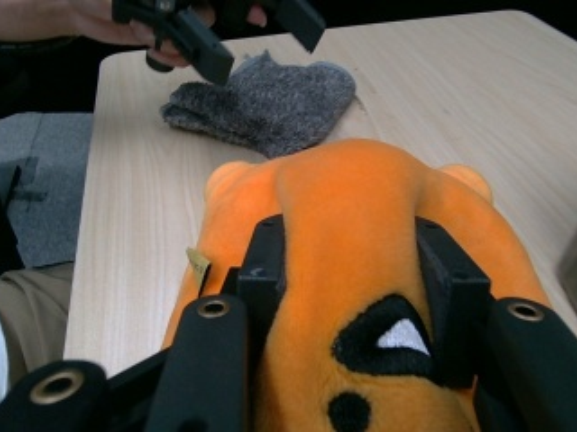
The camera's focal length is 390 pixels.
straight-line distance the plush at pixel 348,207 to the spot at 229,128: 28.1 cm
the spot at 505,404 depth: 6.0 cm
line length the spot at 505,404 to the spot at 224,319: 4.7 cm
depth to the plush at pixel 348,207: 8.3 cm
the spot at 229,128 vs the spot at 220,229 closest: the spot at 220,229
